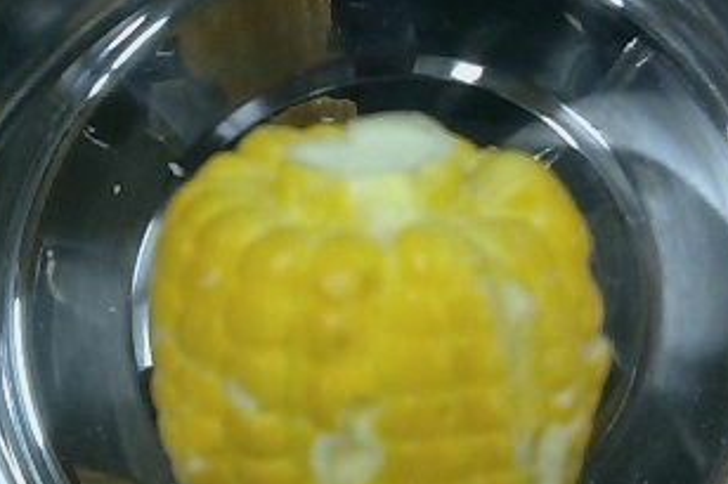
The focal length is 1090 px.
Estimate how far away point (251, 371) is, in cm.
10.4
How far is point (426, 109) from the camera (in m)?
0.263
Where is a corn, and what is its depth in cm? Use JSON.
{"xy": [381, 355], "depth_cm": 10.1}
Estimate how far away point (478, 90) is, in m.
0.262
